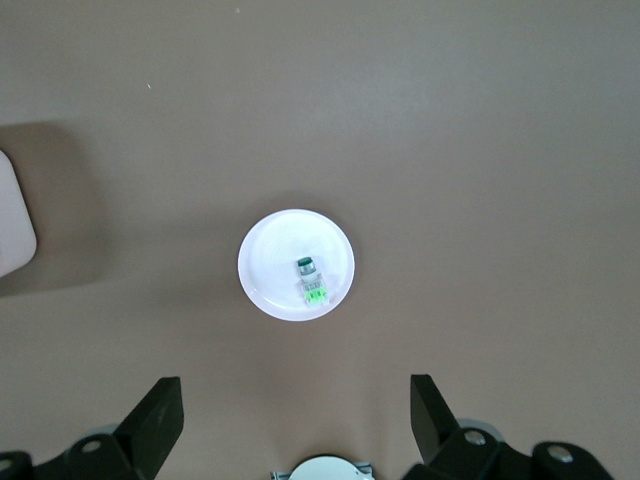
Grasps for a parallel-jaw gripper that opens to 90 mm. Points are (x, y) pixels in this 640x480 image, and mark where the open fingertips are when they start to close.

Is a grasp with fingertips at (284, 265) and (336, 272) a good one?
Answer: Yes

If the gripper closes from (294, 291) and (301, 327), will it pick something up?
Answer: Yes

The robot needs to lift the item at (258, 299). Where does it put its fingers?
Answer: [[288, 271], [332, 267]]

